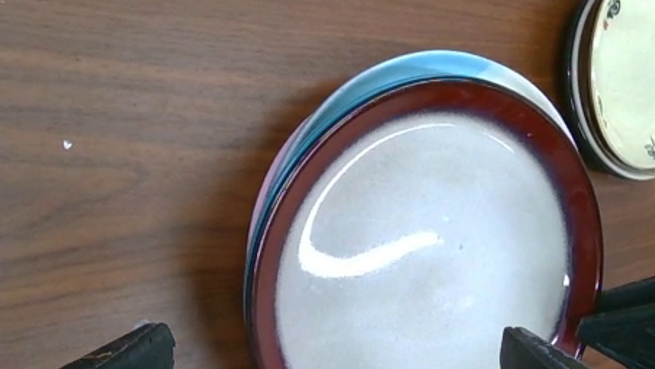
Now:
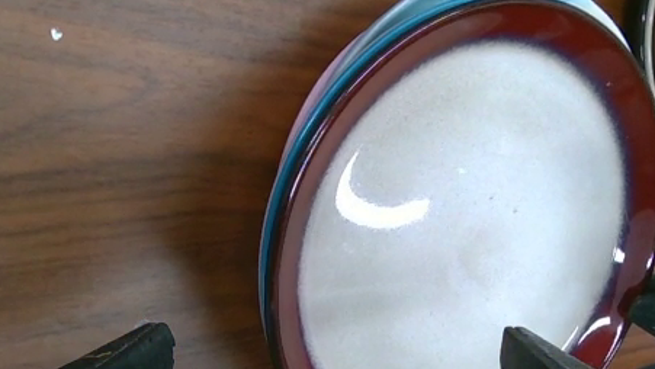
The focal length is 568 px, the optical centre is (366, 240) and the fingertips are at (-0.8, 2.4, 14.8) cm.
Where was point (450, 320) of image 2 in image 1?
[416, 345]
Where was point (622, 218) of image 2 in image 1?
[566, 248]
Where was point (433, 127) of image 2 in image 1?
[377, 186]
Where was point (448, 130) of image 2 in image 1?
[390, 187]
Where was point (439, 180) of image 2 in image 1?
[388, 229]
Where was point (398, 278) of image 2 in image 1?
[363, 311]
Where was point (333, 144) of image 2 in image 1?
[292, 208]
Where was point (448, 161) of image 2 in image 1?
[394, 213]
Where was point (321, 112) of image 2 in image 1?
[278, 183]
